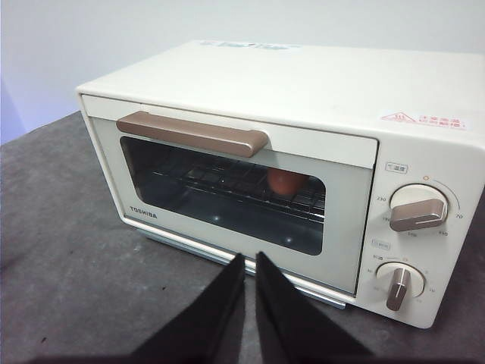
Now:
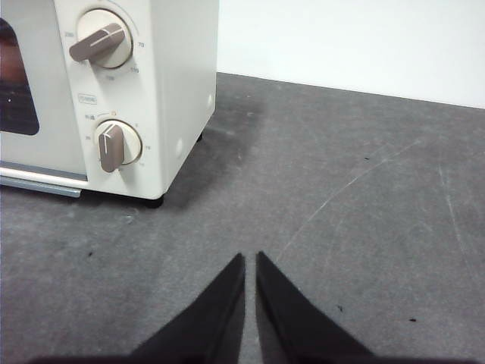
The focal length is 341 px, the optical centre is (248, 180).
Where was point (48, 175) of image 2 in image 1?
[315, 285]
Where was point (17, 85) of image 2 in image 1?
[311, 221]
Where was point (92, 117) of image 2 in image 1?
[380, 258]
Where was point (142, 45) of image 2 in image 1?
[460, 217]
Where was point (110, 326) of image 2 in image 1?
out of view
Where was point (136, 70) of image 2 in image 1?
[445, 234]
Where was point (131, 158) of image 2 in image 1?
[411, 295]
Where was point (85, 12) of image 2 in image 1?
[406, 185]
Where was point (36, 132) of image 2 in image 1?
[317, 254]
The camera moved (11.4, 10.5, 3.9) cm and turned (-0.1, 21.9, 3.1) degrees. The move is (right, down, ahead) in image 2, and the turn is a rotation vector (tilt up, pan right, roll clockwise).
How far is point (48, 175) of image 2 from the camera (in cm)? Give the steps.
Match in image 1: (315, 285)
Lens distortion: small
Corrected for the turn = (315, 285) rotated by (0.1, -21.9, -3.1) degrees = (189, 284)
Disparity in x = 189 − 48 = 141 px
Pixels from centre = 189 − 248 = -59 px
Depth = (focal length × move right − pixels from centre × move ahead) ÷ disparity = (341 × 11.4 − (-59) × 3.9) ÷ 141 = (3887.4 − (-230.1)) ÷ 141 = 4117.5 ÷ 141 = 29.2 cm
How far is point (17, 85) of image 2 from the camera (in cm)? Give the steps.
Match in image 1: (311, 221)
Lens distortion: small
Corrected for the turn = (311, 221) rotated by (0.1, -21.9, -3.1) degrees = (181, 221)
Disparity in x = 181 − 17 = 164 px
Pixels from centre = 181 − 248 = -67 px
Depth = (focal length × move right − pixels from centre × move ahead) ÷ disparity = (341 × 11.4 − (-67) × 3.9) ÷ 164 = (3887.4 − (-261.3)) ÷ 164 = 4148.7 ÷ 164 = 25.3 cm
